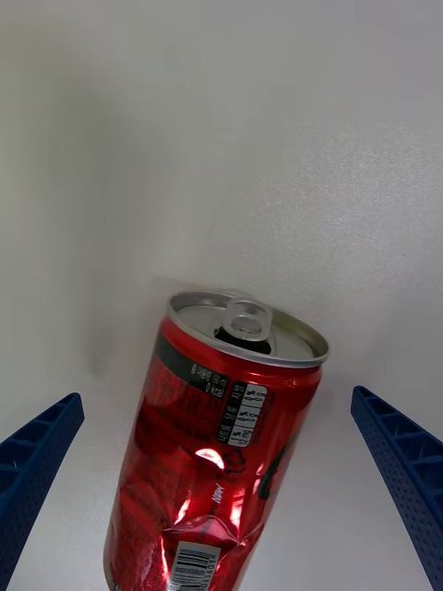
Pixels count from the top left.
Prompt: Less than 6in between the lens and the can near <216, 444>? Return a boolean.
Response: True

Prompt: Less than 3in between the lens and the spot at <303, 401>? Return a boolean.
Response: False

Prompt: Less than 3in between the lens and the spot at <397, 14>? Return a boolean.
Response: False

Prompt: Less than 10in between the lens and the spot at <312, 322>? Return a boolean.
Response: True

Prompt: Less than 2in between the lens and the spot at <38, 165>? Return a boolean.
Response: False

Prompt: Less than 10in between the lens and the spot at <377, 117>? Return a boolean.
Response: True

